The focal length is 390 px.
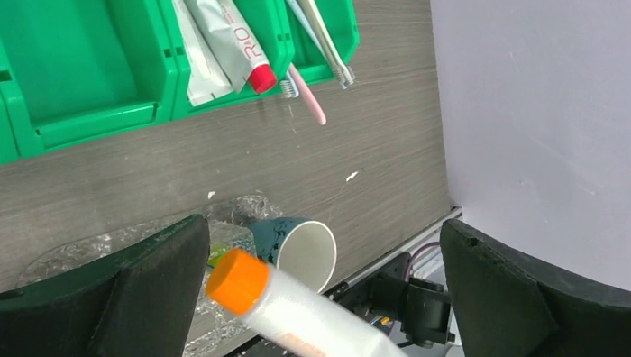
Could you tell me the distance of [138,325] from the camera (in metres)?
0.095

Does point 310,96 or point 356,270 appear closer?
point 310,96

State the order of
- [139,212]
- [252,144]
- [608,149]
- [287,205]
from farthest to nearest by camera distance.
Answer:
[608,149] > [287,205] > [252,144] > [139,212]

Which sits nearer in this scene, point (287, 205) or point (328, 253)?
point (328, 253)

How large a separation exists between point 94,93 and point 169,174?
0.340 ft

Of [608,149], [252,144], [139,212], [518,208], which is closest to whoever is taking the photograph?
[139,212]

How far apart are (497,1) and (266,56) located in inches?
18.66

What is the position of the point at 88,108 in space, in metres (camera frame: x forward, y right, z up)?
(0.357, -0.205, 0.063)

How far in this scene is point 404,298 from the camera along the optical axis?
58.5cm

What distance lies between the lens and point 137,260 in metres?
0.098

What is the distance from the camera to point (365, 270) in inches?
25.01

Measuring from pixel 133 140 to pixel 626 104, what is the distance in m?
0.678

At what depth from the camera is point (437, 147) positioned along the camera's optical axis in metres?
0.768

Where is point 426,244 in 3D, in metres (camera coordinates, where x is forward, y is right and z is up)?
(0.752, 0.217, -0.129)

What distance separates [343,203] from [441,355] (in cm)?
26.2

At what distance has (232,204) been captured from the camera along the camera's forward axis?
46.1 centimetres

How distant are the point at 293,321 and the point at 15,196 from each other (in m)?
0.278

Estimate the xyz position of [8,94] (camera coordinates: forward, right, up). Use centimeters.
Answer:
(25.8, -19.9, 5.5)

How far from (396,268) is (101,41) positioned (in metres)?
0.543

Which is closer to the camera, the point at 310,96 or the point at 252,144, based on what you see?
the point at 310,96

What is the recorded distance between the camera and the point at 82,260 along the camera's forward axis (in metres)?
0.362

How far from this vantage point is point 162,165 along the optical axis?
407 millimetres

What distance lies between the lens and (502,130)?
71.6 centimetres
